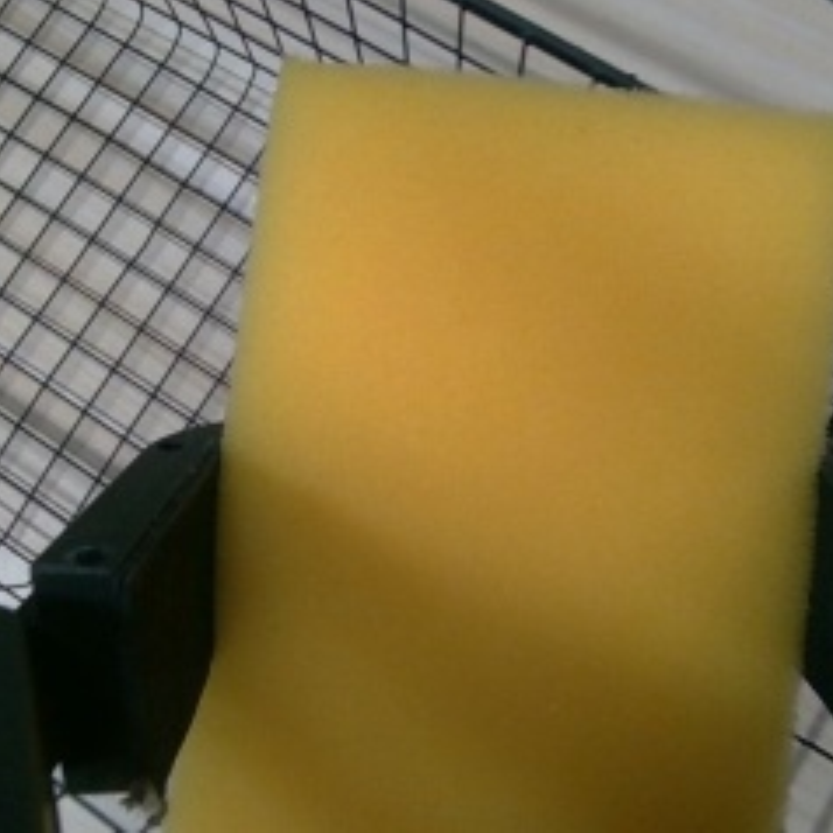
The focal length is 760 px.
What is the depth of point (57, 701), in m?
0.068
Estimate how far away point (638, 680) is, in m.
0.083
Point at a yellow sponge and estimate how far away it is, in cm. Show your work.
Location: (519, 467)
Edge pixels: (225, 440), (813, 510)
Apparent size = √((813 - 225)² + (510 - 440)²) = 592 px
Actual size ≈ 6.7 cm
Depth = focal length · actual size / apparent size = 760 · 6.7 / 592 = 8.6 cm
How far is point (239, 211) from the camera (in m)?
0.203
